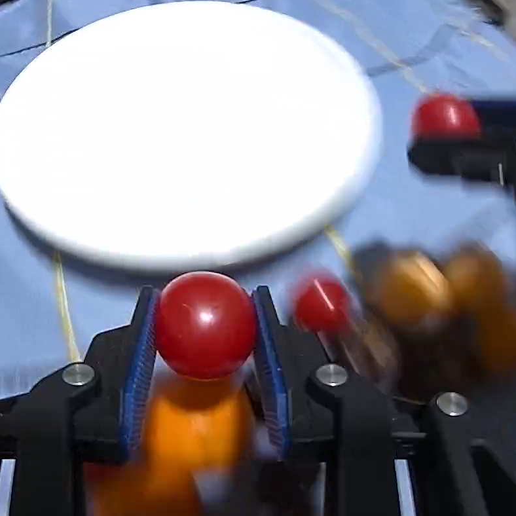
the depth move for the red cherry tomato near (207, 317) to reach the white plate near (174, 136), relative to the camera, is farther
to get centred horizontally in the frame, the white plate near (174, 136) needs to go right.
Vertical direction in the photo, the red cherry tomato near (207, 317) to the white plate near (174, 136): up.
